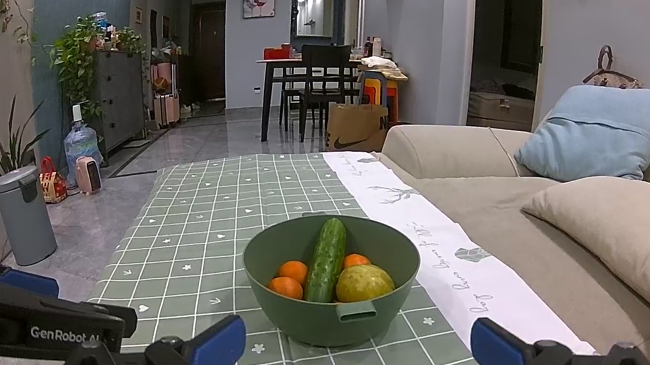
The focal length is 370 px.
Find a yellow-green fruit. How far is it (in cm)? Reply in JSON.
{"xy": [363, 282], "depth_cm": 38.9}
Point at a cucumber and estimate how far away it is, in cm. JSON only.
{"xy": [325, 266], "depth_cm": 42.2}
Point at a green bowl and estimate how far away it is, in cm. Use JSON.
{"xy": [312, 323], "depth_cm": 32.9}
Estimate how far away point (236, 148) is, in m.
2.93
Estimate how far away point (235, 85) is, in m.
4.52
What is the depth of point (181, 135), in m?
3.46
